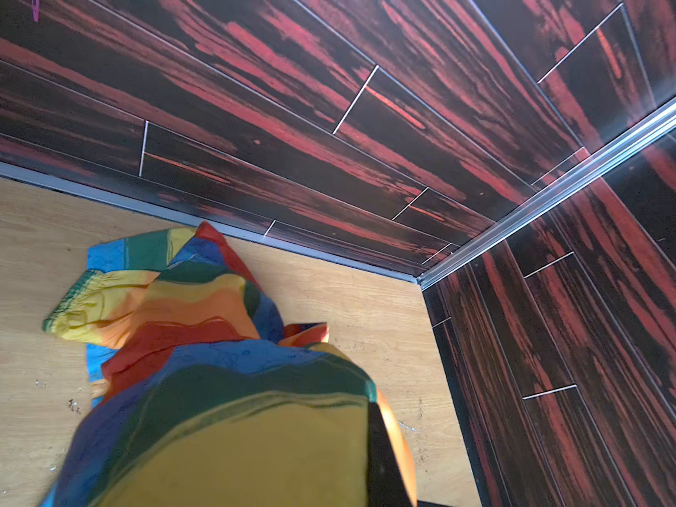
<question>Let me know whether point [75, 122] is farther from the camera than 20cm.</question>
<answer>yes</answer>
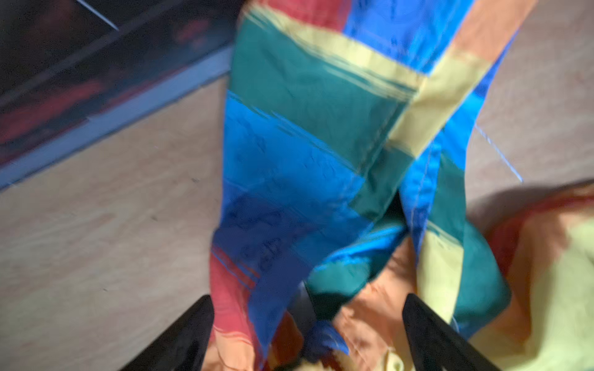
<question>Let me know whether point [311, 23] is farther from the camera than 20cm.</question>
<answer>no</answer>
